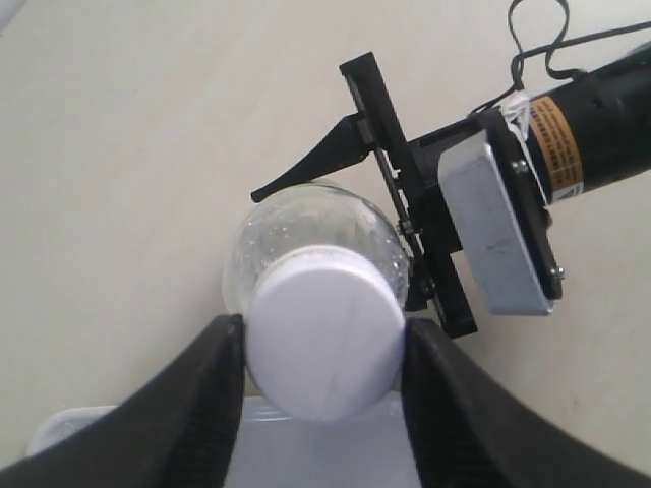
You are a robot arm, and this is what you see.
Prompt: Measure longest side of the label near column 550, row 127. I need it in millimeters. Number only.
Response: 51

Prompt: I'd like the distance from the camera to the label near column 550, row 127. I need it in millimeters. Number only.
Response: 239

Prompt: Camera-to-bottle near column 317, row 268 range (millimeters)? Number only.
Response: 109

